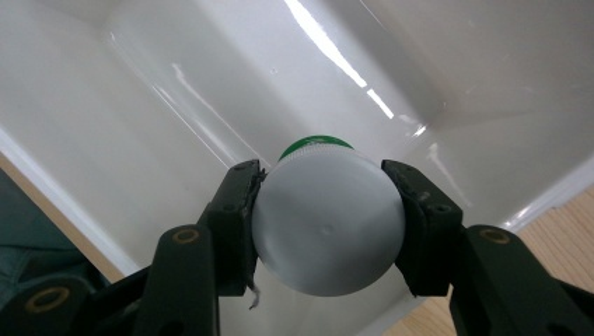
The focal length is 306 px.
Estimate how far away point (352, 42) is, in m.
0.210
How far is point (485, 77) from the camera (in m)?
0.168
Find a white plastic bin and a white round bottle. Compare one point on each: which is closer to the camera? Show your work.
White plastic bin: at (174, 77), depth ≈ 22.3 cm
White round bottle: at (326, 210), depth ≈ 8.0 cm
Comparison: 8.0 < 22.3
Closer: white round bottle
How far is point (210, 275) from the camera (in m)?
0.058
